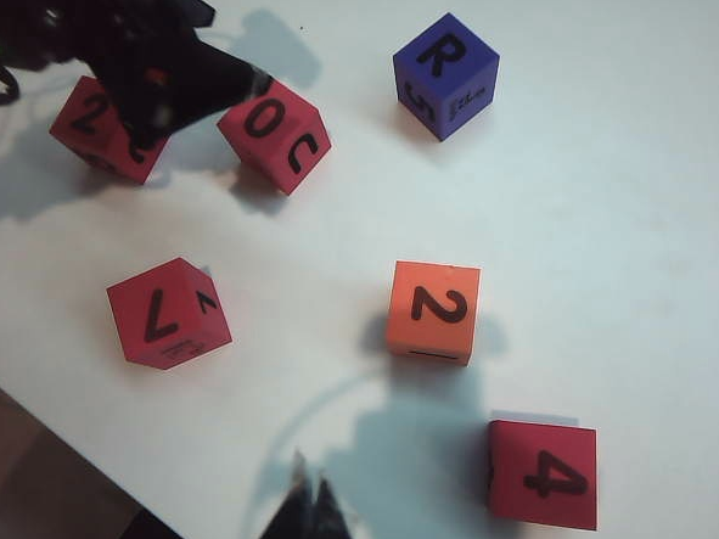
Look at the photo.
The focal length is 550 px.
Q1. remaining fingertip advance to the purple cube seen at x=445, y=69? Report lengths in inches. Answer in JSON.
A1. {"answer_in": 12.6}

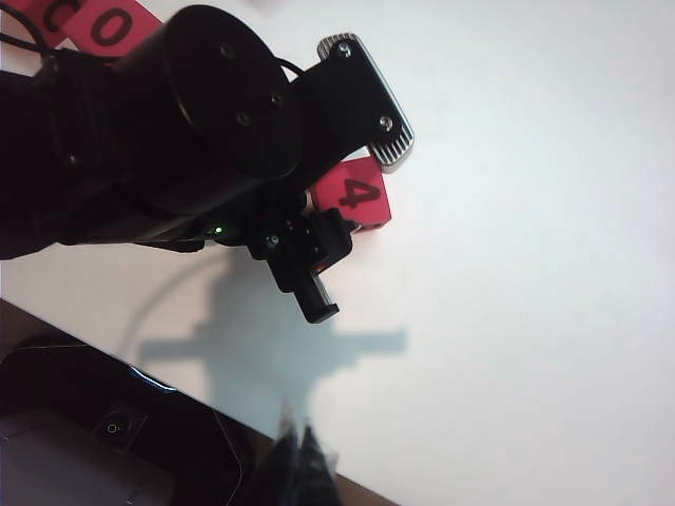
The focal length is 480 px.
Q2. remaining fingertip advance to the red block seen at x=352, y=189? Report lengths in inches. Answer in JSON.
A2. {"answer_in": 10.1}

